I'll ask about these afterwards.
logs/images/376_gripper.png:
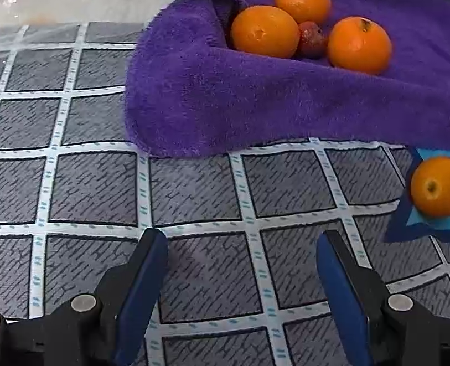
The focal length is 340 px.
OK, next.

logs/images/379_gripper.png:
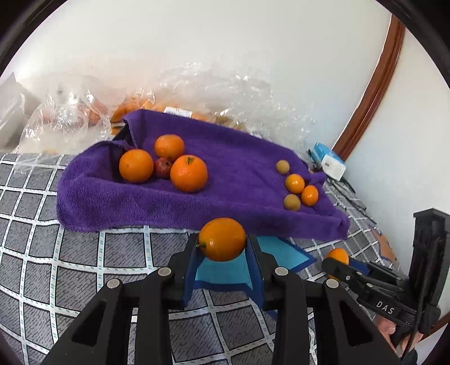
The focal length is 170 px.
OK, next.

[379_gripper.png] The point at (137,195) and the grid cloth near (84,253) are 7.0 cm apart.
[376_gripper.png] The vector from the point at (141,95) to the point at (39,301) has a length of 9.2 cm.
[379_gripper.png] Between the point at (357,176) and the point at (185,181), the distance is 67.7 cm.
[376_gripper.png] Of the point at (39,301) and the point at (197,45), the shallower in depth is the point at (39,301).
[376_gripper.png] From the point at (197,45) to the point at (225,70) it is 1.7 cm.
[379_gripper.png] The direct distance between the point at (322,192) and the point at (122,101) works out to 38.6 cm.
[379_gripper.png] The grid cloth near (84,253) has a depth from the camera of 10.3 cm.
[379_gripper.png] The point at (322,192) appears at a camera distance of 26.9 cm.
